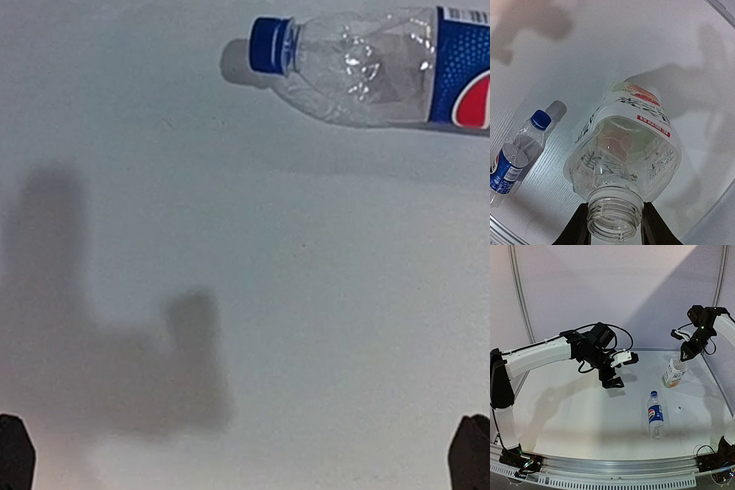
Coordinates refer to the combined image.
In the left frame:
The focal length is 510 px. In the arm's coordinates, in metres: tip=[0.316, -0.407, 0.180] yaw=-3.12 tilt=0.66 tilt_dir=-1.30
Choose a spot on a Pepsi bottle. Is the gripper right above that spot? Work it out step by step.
Pepsi bottle: pixel (469, 74)
Where the gripper would land: (303, 351)
Gap right in the picture: about 0.085 m
Gap up in the picture: about 0.128 m
Picture right, in the arm's axes = (cos(yaw), sin(yaw)) = (cos(-3.12), sin(-3.12)) = (-1.000, -0.022)
Picture up, in the arm's axes = (-sin(yaw), cos(yaw)) = (0.022, -1.000)
Move = gap right * picture right + gap up * picture up = 0.085 * (-1.000, -0.022) + 0.128 * (0.022, -1.000) = (-0.082, -0.130) m
Goal = tip + move = (0.316, -0.407) + (-0.082, -0.130) = (0.234, -0.537) m
Length of the move = sqrt((-0.082)^2 + (-0.130)^2) = 0.154 m
Lined up (within 0.02 m)? 0.154 >= 0.02, so no
